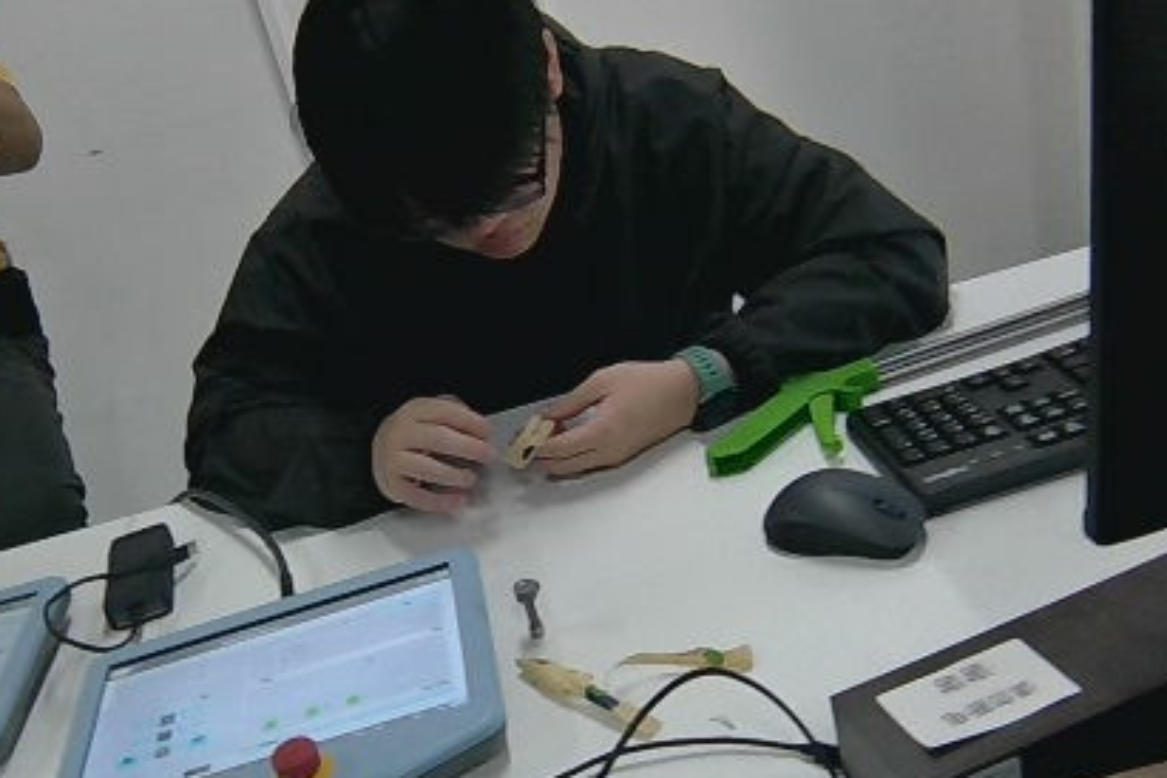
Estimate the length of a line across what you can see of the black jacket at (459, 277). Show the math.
Physical size: about 60.6 cm
Edge pixels: (202, 349), (858, 166)
Apparent size = sqrt((858 - 202)^2 + (349 - 166)^2) = 681 px
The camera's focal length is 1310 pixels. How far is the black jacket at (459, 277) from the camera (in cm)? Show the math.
Depth = focal length * physical size / apparent size = 1310 * 60.6 / 681 = 116.6 cm
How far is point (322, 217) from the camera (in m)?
1.164
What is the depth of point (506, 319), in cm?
117.0
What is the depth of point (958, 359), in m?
1.021
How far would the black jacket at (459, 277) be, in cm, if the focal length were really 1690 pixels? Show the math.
Depth = focal length * physical size / apparent size = 1690 * 60.6 / 681 = 150.4 cm
